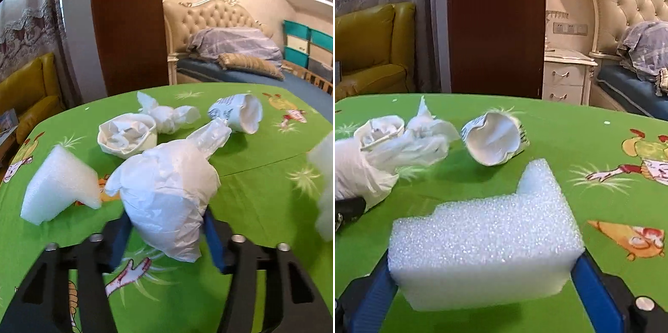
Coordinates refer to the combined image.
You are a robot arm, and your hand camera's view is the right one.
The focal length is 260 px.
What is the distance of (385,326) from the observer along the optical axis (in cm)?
12.7

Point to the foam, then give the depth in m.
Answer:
(483, 249), 0.099 m

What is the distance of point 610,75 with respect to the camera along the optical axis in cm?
150.8

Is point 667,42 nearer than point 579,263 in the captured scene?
No

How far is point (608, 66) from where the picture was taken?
1.598 meters

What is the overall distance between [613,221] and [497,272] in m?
0.149

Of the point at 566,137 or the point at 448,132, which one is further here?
the point at 566,137

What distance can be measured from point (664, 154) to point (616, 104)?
4.172 feet

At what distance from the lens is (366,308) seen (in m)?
0.066

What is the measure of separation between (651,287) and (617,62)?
6.026 feet

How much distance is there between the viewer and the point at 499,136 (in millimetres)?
246

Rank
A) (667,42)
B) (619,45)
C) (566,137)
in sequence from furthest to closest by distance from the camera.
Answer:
1. (619,45)
2. (667,42)
3. (566,137)

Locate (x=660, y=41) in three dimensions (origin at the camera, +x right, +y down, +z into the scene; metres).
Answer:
(0.924, -0.734, 1.191)

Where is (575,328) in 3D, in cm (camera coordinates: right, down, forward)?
(4.6, 9.6, 13.1)

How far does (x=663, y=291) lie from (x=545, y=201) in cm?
12.5

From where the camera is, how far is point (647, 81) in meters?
1.255

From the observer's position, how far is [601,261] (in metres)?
0.173

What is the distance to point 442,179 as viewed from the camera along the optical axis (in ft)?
0.839
